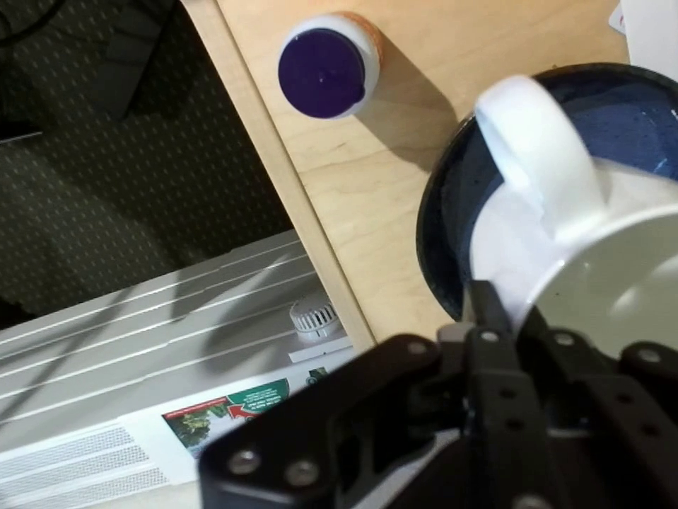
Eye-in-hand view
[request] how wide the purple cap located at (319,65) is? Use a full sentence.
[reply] The breadth of the purple cap located at (319,65) is about 4.0 cm.
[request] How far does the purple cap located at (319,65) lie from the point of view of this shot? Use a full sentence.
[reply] The depth of the purple cap located at (319,65) is 24.0 cm.
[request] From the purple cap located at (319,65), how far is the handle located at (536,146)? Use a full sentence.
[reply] The distance of the purple cap located at (319,65) from the handle located at (536,146) is about 13.5 cm.
